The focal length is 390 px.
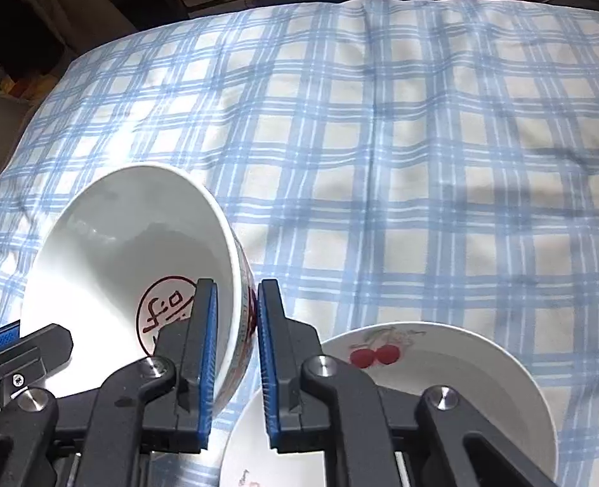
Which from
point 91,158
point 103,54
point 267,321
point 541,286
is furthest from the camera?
point 103,54

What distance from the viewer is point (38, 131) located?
466mm

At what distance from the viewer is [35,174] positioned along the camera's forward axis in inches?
15.47

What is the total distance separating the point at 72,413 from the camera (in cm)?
6.6

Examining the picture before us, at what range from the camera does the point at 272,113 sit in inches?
12.73

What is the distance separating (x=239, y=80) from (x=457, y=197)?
23.8 centimetres

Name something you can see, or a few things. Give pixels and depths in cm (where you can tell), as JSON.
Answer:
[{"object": "cherry plate", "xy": [459, 380]}, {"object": "checked cloth", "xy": [427, 150], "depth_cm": 27.5}]

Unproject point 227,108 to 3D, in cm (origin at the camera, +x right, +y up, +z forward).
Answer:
(-6.7, 12.9, 35.3)

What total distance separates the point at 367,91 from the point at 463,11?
0.160 metres

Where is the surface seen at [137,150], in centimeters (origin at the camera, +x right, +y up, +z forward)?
(-16.1, 9.2, 35.9)

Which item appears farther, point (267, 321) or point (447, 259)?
point (447, 259)

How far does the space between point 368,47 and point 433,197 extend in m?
0.178

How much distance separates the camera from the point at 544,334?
209 millimetres

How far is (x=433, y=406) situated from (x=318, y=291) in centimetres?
19.1

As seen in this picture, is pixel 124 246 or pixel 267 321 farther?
pixel 124 246

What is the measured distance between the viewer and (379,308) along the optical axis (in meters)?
0.247

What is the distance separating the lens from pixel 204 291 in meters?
0.112

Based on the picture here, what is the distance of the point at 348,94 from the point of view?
1.066ft
